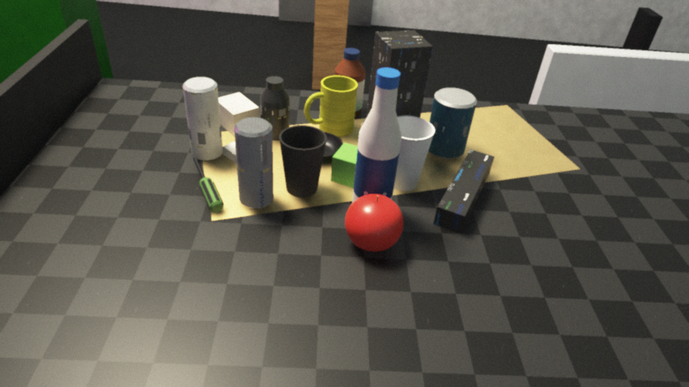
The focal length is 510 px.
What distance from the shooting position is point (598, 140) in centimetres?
102.7

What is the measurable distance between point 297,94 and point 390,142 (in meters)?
0.457

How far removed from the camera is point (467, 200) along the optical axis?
2.553 feet

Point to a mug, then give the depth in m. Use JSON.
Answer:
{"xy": [334, 105], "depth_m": 0.930}

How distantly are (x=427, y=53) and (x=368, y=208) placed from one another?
274 millimetres

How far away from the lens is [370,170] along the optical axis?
2.358 feet

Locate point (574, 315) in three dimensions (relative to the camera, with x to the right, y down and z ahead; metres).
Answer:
(0.296, 0.158, 0.658)

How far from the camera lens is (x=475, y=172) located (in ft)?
2.760

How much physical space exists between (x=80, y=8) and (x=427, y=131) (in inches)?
68.50

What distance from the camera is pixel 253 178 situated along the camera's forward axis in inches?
29.26

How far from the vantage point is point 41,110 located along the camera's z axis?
878 mm

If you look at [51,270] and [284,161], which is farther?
[284,161]

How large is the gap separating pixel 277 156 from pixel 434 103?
0.953 feet

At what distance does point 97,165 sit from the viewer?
0.844 meters

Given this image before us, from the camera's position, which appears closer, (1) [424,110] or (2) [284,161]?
(2) [284,161]

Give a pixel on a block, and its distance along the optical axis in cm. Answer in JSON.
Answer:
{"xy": [235, 110], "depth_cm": 92.4}

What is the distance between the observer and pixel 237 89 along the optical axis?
1.096m

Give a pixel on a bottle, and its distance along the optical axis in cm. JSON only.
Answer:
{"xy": [275, 105], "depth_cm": 89.9}

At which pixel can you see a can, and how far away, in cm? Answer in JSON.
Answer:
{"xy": [254, 162], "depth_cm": 72.7}

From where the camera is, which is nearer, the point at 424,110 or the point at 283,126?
the point at 283,126

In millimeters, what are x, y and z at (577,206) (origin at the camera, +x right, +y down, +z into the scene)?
(386, 21, 847)
